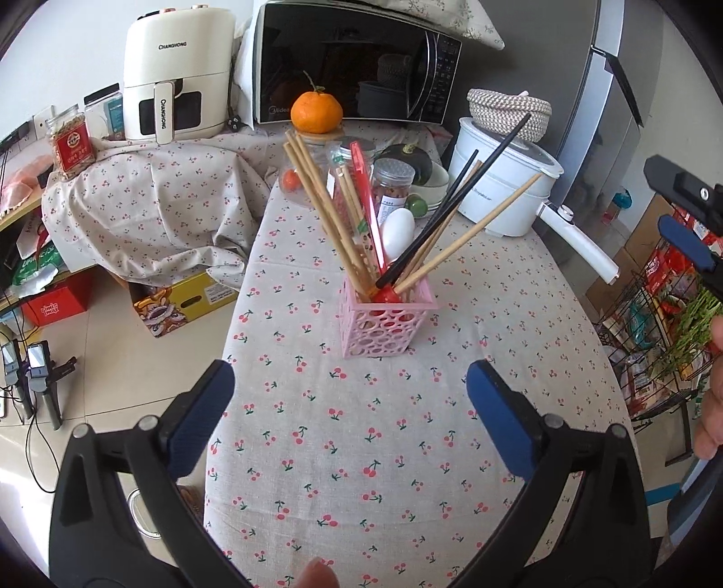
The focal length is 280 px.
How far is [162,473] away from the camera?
45 mm

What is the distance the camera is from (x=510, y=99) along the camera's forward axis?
0.337 meters

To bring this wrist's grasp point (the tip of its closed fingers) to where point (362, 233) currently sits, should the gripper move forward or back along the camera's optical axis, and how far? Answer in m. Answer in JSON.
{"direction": "forward", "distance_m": 0.124}

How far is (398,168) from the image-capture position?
36.1cm

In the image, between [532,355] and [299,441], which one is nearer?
[299,441]

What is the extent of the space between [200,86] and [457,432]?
0.658 m

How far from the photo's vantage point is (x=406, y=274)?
255 mm

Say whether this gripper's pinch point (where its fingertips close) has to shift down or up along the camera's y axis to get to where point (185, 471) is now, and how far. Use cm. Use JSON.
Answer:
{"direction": "down", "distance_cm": 2.3}

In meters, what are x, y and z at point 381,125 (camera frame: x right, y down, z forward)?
(0.076, -0.378, 0.582)

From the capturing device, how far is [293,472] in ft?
0.666

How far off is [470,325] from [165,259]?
588mm

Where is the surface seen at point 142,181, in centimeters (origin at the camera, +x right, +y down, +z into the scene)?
(-38.5, -19.2, 38.5)

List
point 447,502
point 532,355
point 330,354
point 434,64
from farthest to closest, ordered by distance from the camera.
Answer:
point 434,64, point 532,355, point 330,354, point 447,502

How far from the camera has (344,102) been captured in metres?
0.469

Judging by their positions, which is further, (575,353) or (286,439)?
(575,353)

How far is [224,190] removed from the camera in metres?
0.490

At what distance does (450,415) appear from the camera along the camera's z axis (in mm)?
258

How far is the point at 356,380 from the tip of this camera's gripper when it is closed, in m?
0.161

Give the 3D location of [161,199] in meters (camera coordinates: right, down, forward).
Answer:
(-0.354, -0.160, 0.422)

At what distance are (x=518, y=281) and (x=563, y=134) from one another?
413 mm

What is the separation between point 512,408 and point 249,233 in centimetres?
59.3

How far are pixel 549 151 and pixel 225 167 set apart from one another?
28.85 inches

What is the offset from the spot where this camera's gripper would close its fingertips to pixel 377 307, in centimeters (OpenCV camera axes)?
(2.3, -1.6, 9.0)

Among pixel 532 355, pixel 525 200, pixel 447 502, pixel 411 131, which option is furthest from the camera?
pixel 411 131

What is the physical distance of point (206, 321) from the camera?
24.99 inches

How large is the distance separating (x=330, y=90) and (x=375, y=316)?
448 mm

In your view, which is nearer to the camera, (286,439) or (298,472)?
(298,472)
